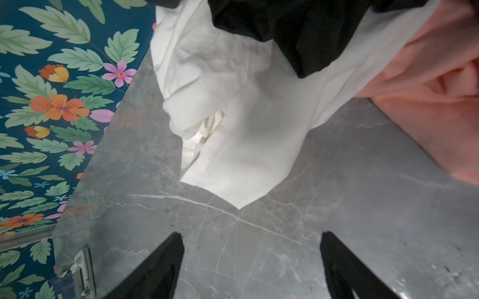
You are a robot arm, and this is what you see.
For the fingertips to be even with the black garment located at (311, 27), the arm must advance 56 mm.
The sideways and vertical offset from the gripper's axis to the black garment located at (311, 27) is 38 mm right and 101 mm up.
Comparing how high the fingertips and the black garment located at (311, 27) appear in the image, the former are lower.
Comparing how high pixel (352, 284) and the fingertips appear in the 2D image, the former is lower.
